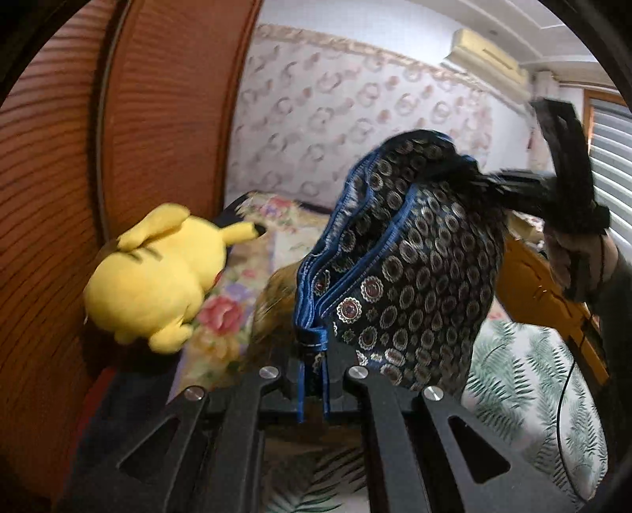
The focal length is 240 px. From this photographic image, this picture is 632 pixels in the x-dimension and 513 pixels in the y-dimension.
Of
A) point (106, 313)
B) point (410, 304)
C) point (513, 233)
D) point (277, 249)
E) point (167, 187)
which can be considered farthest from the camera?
point (513, 233)

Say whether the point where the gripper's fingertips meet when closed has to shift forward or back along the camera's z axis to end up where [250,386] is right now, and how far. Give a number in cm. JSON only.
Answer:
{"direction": "back", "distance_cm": 6.1}

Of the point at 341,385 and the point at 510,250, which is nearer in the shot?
the point at 341,385

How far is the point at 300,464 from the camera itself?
14.5 cm

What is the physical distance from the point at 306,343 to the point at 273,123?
1932 millimetres

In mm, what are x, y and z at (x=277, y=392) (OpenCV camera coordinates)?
(-12, 43, 72)

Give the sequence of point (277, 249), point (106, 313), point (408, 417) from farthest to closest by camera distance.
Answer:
point (277, 249) → point (106, 313) → point (408, 417)

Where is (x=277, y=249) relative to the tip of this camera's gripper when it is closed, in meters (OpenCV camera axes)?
(-0.136, -0.085, 0.780)

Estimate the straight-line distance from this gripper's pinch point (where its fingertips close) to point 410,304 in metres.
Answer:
0.063

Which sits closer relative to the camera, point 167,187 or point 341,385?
point 341,385

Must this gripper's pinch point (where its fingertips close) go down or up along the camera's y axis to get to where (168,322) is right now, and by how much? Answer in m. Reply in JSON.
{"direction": "down", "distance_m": 0.065}

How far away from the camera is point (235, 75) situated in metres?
0.745

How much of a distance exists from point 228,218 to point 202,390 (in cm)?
103.0

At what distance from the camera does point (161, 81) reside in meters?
0.381

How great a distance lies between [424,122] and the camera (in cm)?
157.3

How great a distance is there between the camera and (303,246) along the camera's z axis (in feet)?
3.312

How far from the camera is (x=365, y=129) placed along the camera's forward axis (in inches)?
65.15

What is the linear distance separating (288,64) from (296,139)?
2.117ft

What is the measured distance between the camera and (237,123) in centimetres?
163.7

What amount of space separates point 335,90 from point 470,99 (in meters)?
1.167

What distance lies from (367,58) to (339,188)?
3.697ft

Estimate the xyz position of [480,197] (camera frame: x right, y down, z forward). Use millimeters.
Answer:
(170, -66, 200)

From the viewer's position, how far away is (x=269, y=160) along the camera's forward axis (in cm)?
180.4

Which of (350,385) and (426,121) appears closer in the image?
(350,385)

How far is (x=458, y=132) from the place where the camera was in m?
1.558

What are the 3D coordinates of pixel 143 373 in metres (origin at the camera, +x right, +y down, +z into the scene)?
(-0.331, 0.217, 0.352)

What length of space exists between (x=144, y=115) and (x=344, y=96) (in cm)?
158.4
